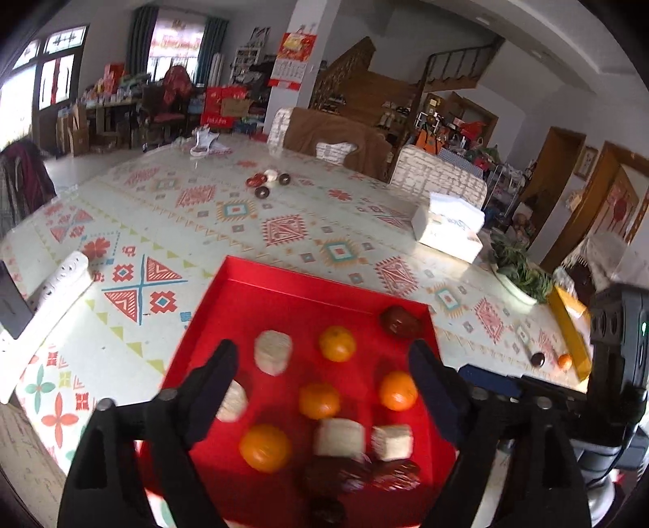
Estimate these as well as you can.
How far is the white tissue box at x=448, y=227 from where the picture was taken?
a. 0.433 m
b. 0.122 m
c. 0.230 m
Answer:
a.
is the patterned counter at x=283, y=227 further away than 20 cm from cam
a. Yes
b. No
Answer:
a.
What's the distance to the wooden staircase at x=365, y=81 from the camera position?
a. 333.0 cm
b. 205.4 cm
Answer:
a.
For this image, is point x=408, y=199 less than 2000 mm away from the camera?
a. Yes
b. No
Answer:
a.
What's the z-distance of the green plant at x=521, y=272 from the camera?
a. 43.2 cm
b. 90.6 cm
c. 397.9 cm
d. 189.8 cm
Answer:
a.
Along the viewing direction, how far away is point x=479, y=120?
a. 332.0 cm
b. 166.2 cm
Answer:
a.
